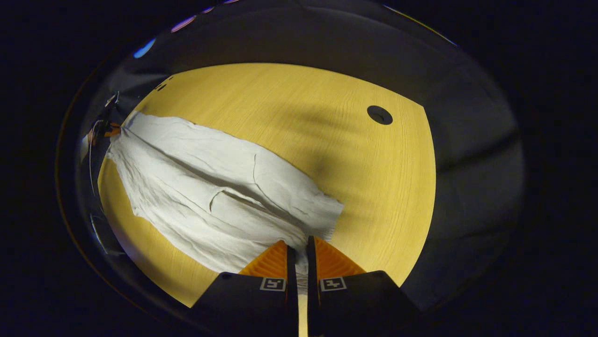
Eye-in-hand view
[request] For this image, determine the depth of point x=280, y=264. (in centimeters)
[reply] 8.3 centimeters
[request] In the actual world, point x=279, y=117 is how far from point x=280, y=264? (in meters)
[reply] 0.219 meters
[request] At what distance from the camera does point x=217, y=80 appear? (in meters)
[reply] 0.290 meters
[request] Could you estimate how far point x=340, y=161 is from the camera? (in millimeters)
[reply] 195 millimeters
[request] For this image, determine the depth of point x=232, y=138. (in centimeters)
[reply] 19.9 centimeters
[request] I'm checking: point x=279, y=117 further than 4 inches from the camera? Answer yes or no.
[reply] yes
